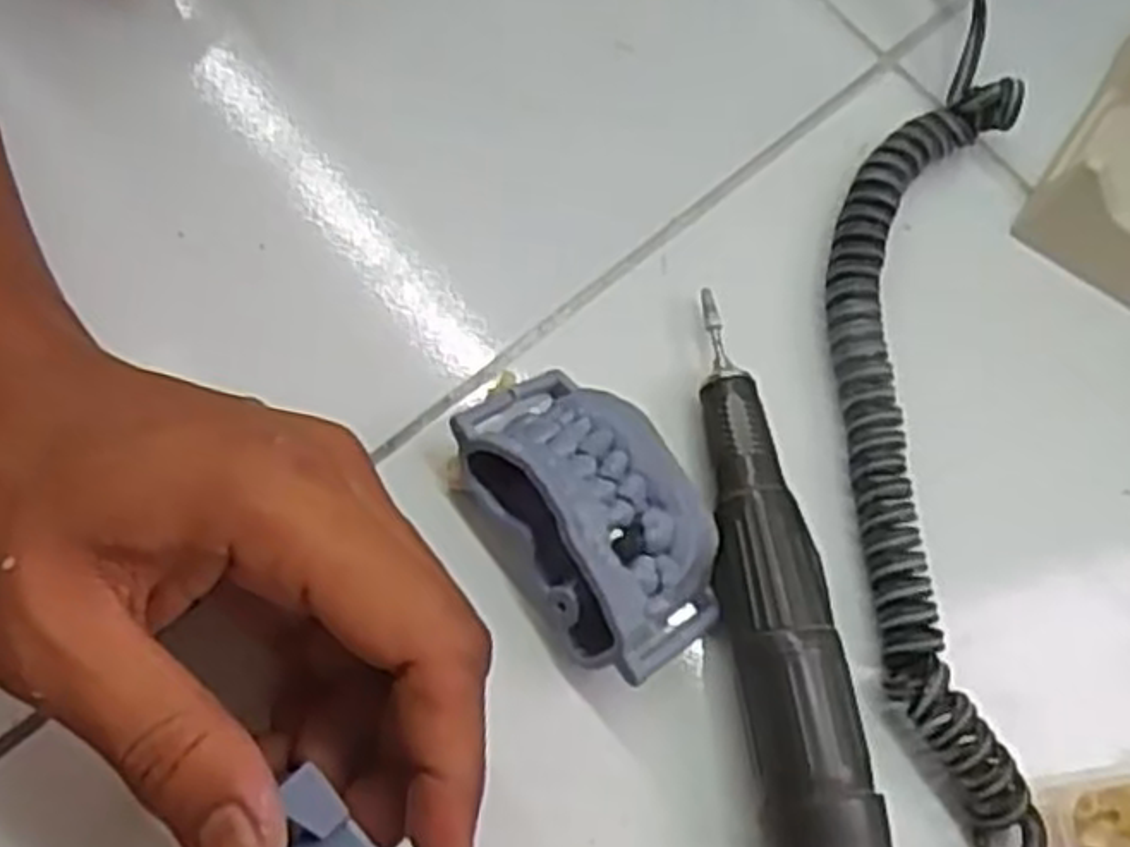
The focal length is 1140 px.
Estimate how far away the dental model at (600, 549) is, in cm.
30.1
